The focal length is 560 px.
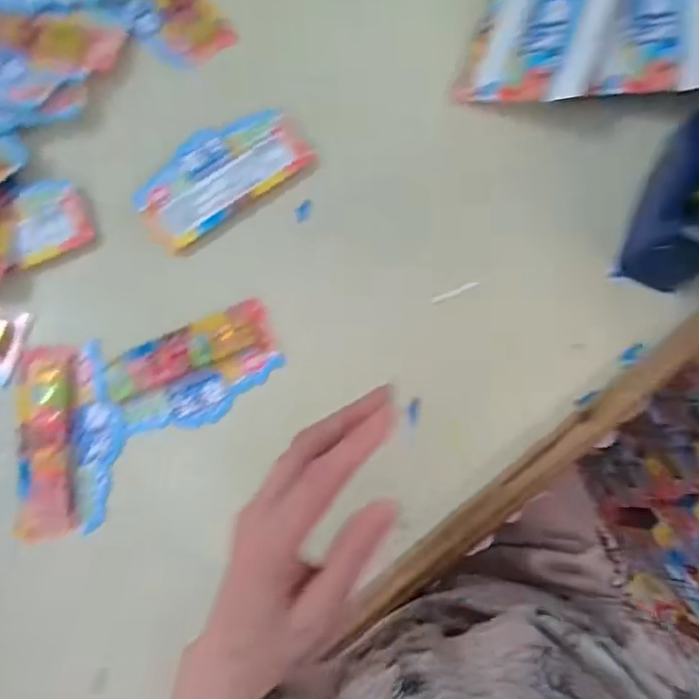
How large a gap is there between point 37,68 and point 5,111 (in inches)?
1.79

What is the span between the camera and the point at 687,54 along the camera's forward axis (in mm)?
463

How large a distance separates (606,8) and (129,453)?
529mm

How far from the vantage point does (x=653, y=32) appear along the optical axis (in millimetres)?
480

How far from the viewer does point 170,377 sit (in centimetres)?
44.0

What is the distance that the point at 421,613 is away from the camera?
1.259ft

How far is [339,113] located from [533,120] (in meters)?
0.224

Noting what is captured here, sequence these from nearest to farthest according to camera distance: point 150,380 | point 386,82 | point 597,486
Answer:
point 150,380, point 386,82, point 597,486

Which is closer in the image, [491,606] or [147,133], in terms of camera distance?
[491,606]

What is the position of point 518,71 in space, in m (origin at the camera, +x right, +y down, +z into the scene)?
(0.144, -0.236, 0.480)

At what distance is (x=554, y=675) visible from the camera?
0.263 meters

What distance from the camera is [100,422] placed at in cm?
43.8

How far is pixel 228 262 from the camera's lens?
1.899 ft

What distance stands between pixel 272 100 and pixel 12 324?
13.46 inches

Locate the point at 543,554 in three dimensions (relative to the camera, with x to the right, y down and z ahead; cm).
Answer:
(16.1, 17.0, 46.9)

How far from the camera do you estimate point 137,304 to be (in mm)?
509

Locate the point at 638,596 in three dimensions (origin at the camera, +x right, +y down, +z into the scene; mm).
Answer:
(437, 374, 856)

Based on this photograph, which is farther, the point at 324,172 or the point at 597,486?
the point at 597,486

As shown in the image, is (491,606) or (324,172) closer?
(491,606)

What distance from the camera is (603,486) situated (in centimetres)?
76.5

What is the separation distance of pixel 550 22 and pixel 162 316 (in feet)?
1.403

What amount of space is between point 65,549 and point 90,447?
76 millimetres

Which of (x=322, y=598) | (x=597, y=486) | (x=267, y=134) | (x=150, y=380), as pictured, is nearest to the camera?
(x=322, y=598)
